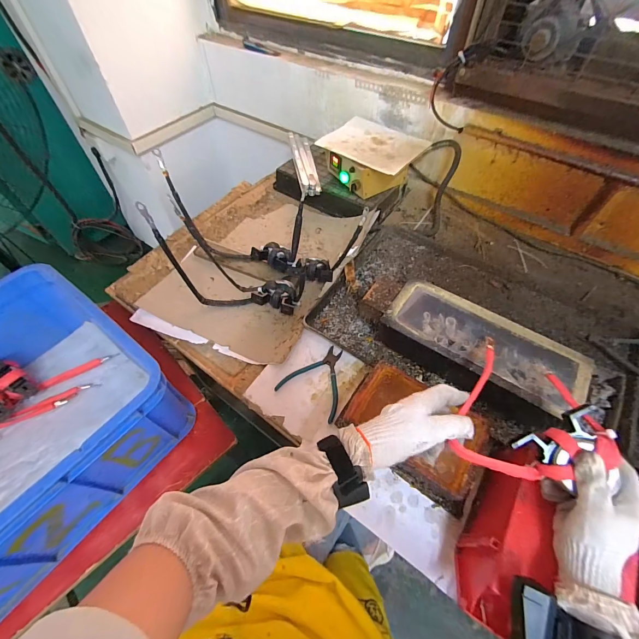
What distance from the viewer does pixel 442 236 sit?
87.3 centimetres

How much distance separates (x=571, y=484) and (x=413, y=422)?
0.191 metres

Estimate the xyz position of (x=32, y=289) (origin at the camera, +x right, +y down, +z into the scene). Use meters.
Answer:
(-0.591, -0.062, 0.645)

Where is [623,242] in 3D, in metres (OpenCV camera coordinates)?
(0.763, -0.192, 0.785)

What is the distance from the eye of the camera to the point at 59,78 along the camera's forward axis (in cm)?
112.7

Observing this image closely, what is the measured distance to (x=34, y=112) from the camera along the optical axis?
54.91 inches

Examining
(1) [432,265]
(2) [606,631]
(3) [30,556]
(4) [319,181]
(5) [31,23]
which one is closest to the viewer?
(2) [606,631]

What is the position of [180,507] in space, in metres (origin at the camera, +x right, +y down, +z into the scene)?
(-0.120, 0.162, 0.271)

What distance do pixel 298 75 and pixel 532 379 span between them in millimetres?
1103

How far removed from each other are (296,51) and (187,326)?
3.202 ft

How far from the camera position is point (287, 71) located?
104.5cm

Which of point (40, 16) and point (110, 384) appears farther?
point (40, 16)

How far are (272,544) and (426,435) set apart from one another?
0.609 ft

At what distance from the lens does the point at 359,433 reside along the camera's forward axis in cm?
32.9

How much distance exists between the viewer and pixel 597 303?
730mm

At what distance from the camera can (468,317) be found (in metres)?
0.596

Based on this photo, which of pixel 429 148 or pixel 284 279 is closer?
pixel 284 279

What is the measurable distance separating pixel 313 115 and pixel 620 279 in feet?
3.403

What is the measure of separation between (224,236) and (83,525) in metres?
0.702

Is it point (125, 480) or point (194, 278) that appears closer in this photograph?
point (125, 480)

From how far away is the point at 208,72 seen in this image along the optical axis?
1.220 m

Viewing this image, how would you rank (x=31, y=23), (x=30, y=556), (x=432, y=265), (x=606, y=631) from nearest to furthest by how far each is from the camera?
(x=606, y=631), (x=30, y=556), (x=432, y=265), (x=31, y=23)

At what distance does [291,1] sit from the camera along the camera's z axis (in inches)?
37.54
